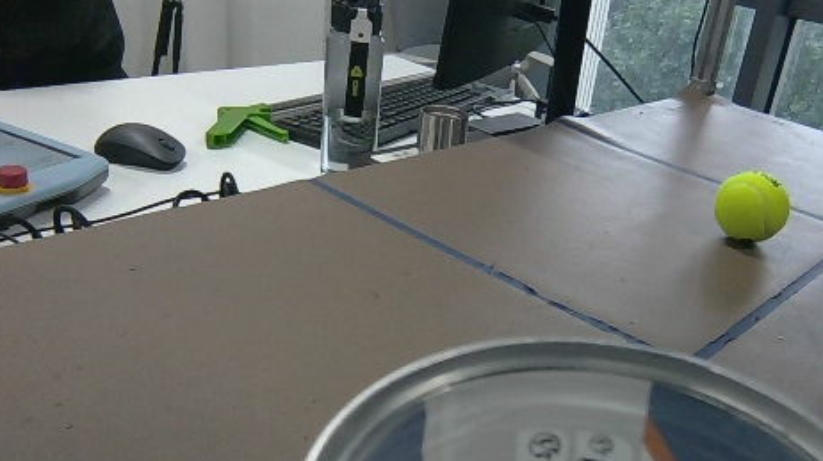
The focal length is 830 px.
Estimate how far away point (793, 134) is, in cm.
119.2
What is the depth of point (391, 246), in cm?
66.2
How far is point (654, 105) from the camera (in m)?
1.22
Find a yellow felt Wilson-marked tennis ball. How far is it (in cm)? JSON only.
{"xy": [752, 203], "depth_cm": 74.7}
